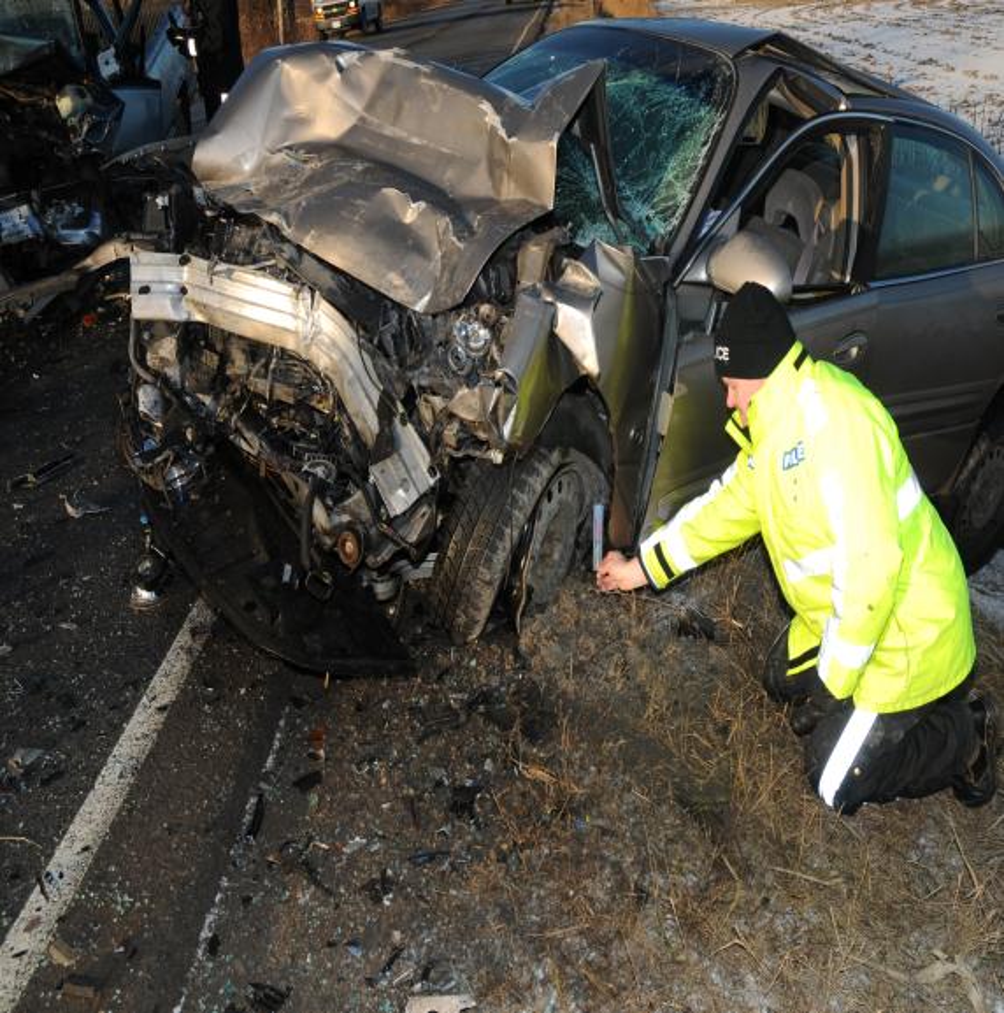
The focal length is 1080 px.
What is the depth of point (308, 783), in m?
3.46
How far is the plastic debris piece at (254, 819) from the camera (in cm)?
331.8
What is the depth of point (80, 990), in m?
2.79
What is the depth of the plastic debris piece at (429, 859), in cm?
319.9
